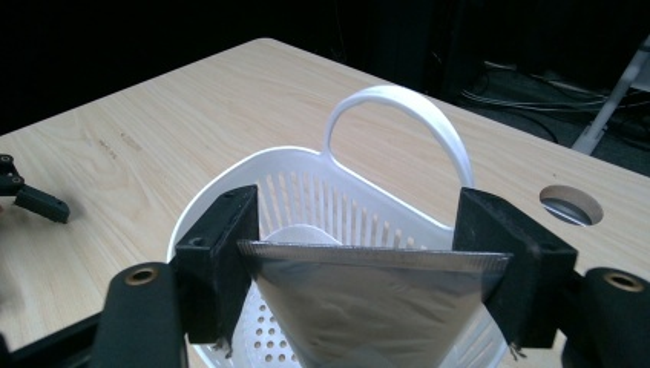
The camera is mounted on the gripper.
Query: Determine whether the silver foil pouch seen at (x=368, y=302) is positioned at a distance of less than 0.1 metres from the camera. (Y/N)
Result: Y
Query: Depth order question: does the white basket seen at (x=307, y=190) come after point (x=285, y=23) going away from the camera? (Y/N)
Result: N
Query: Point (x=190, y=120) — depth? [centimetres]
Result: Depth: 42 centimetres.
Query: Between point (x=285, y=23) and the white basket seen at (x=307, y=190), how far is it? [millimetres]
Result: My estimate is 1127 millimetres.
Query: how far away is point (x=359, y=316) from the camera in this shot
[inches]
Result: Roughly 3 inches from the viewpoint.
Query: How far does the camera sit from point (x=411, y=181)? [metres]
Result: Close to 0.33 metres.
